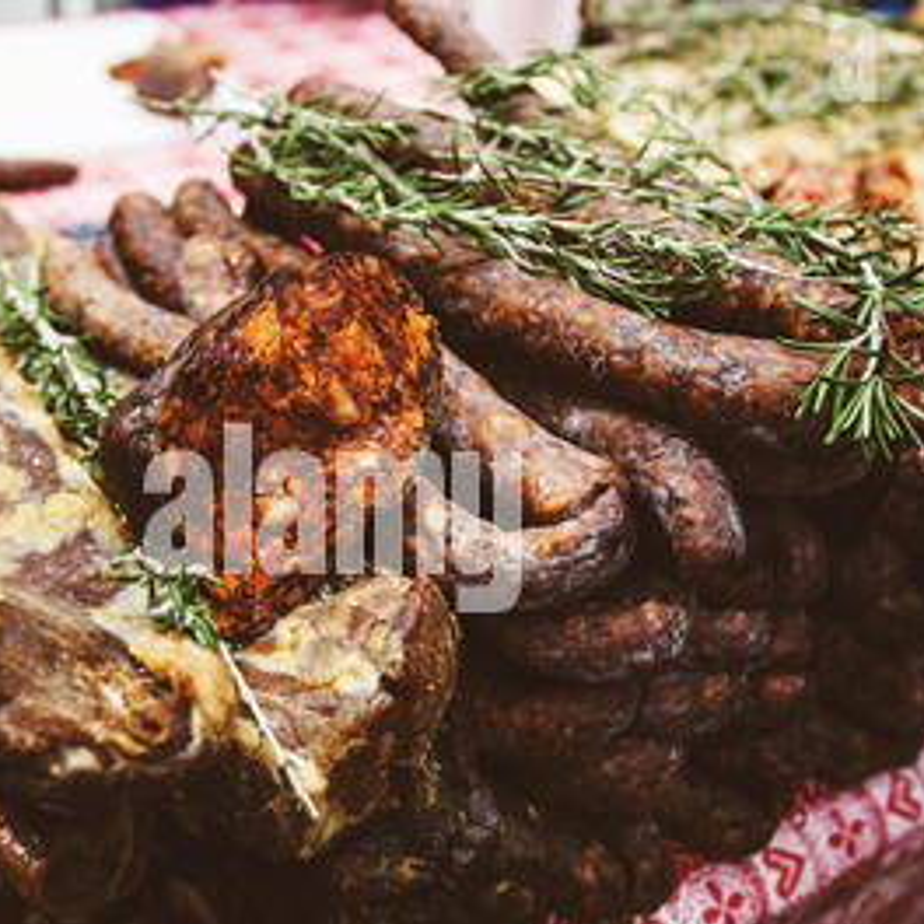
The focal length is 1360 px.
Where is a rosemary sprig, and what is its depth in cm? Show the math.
Pixel: (607, 257)
Edges: (187, 110), (922, 313)
Apparent size = √((922 - 187)² + (313 - 110)²) = 763 px
True size ≈ 24.8 cm
Distance from the camera = focal length × true size / apparent size = 1360 × 24.8 / 763 = 44.2 cm
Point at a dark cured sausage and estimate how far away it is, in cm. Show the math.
Pixel: (579, 330)
Edges: (236, 176), (817, 435)
Apparent size = √((817 - 236)² + (435 - 176)²) = 636 px
True size ≈ 19.1 cm
Distance from the camera = focal length × true size / apparent size = 1360 × 19.1 / 636 = 40.8 cm
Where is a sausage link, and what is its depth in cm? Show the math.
Pixel: (460, 386)
Edges: (183, 187), (589, 502)
Apparent size = √((589 - 183)² + (502 - 187)²) = 514 px
True size ≈ 15.1 cm
Distance from the camera = focal length × true size / apparent size = 1360 × 15.1 / 514 = 40.0 cm
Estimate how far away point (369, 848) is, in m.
0.40
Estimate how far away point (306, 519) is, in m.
0.36
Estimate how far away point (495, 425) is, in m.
0.40
